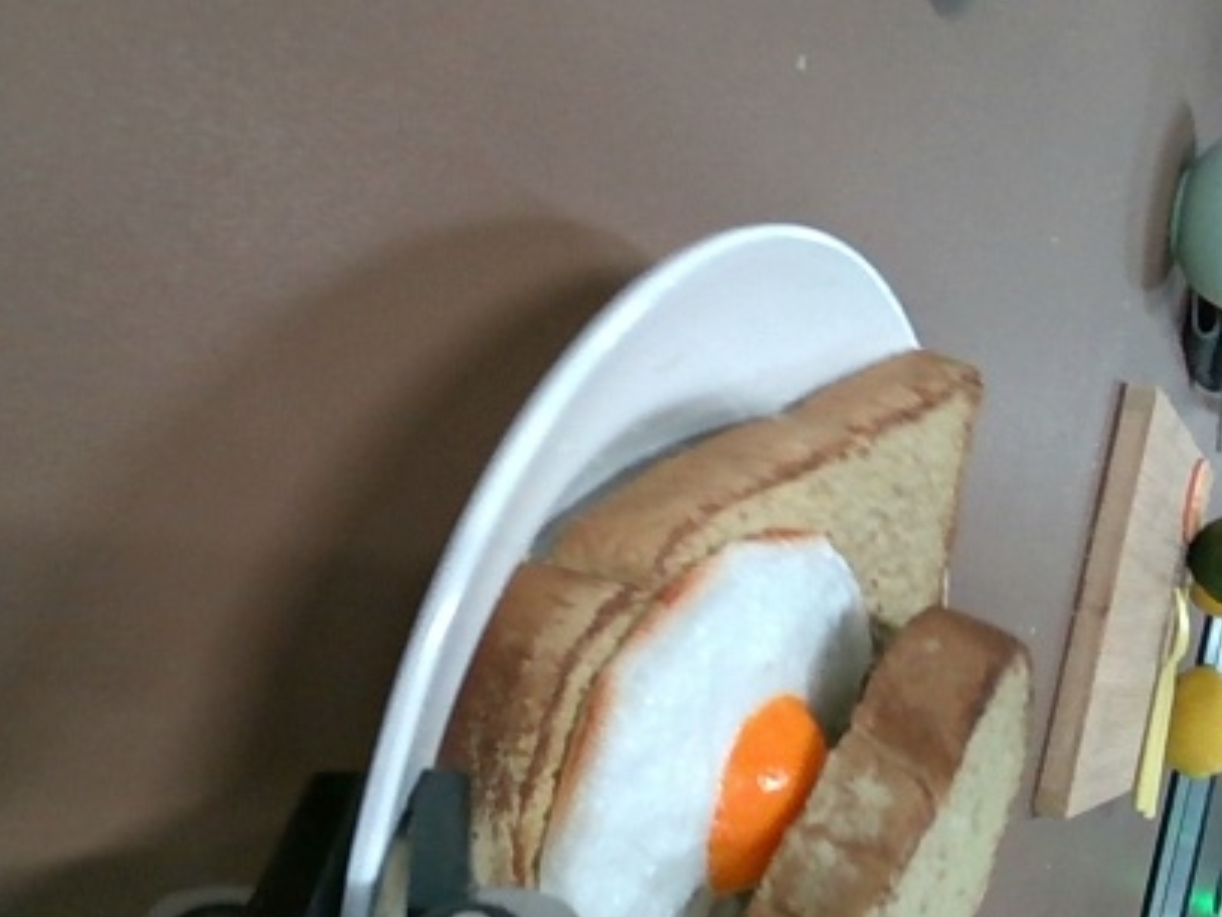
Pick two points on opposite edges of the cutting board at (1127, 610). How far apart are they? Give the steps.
Actual size: about 23.5 cm
Endpoints: (1085, 808), (1172, 404)
Size in the image = sqrt((1172 - 1085)^2 + (808 - 404)^2) = 413 px
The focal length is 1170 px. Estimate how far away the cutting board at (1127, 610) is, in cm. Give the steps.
Depth = focal length * actual size / size in the image = 1170 * 23.5 / 413 = 66.6 cm
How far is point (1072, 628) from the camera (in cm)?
61.8
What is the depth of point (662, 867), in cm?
17.9
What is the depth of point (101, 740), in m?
0.143
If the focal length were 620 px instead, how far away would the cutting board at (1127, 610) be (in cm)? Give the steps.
Depth = focal length * actual size / size in the image = 620 * 23.5 / 413 = 35.3 cm
